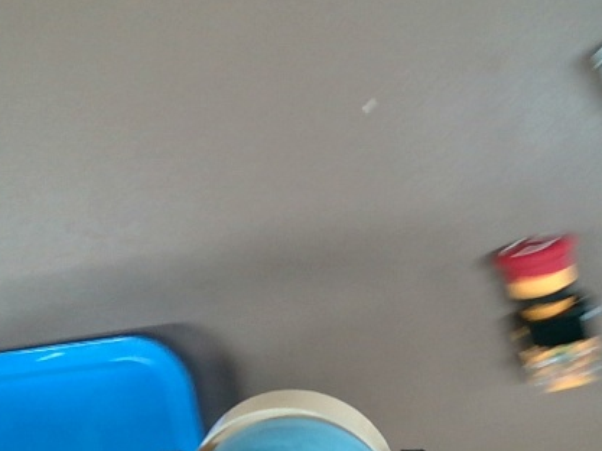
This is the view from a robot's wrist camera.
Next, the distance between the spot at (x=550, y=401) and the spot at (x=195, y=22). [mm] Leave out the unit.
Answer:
299
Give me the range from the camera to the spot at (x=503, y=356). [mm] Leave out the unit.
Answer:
310
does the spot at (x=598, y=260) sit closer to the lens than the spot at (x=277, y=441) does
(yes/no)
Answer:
No.
